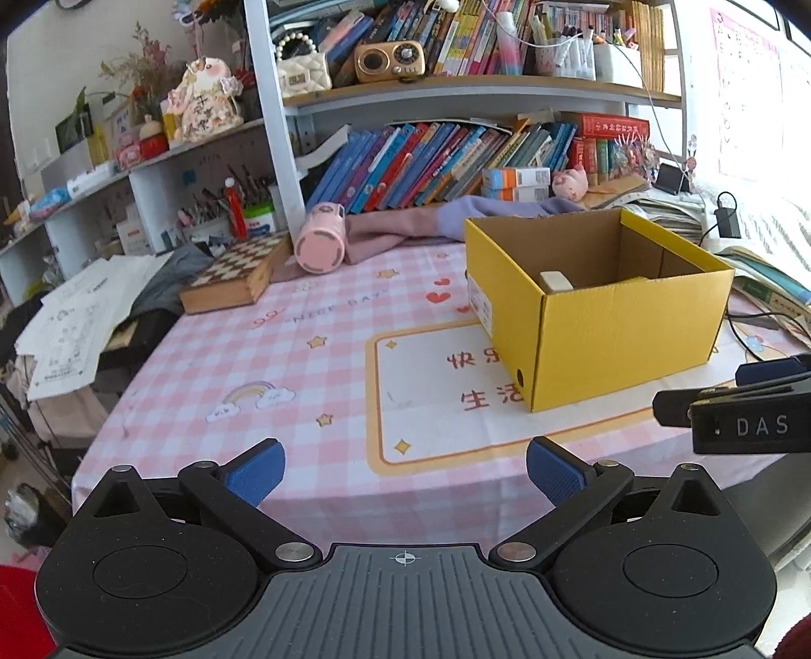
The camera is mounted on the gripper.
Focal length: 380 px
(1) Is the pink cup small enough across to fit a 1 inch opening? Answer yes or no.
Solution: no
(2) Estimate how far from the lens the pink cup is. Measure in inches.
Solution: 24.0 inches
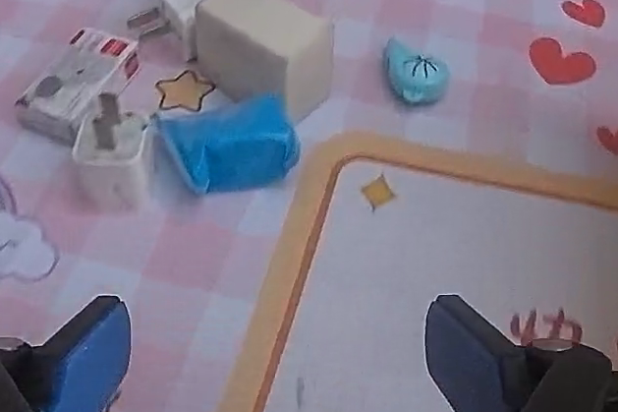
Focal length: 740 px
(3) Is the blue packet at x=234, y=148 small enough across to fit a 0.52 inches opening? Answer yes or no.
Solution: no
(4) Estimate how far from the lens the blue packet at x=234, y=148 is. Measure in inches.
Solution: 10.8 inches
